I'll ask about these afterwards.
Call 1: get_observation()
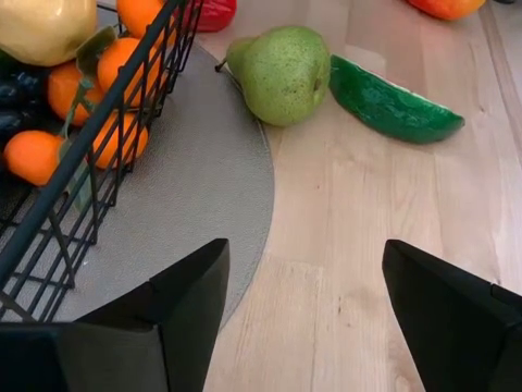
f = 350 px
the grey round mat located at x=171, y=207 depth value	253 millimeters
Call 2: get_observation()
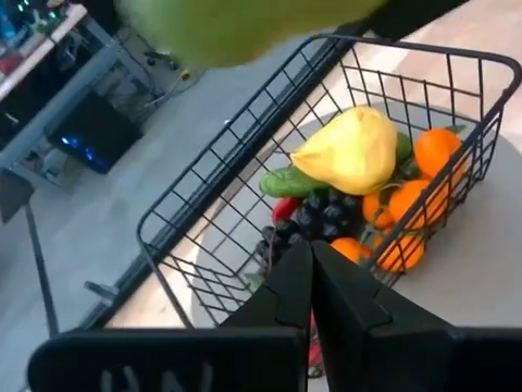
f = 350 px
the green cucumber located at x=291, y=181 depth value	367 millimeters
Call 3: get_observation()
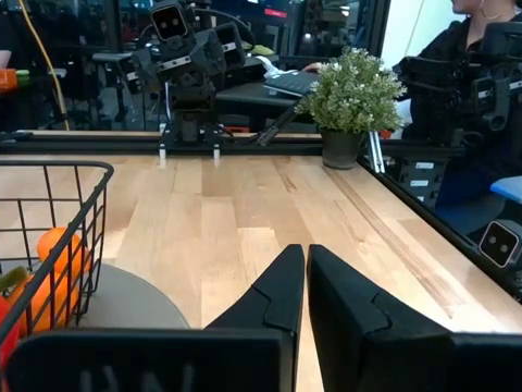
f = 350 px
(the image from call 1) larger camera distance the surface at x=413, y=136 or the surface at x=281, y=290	the surface at x=413, y=136
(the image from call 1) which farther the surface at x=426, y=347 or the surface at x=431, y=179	the surface at x=431, y=179
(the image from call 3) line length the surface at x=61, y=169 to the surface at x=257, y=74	894 millimeters
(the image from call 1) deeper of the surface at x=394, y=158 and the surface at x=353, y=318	the surface at x=394, y=158
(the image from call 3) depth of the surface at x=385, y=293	68 millimeters
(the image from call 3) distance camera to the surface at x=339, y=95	619 millimeters
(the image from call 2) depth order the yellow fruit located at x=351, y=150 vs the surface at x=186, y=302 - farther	the surface at x=186, y=302
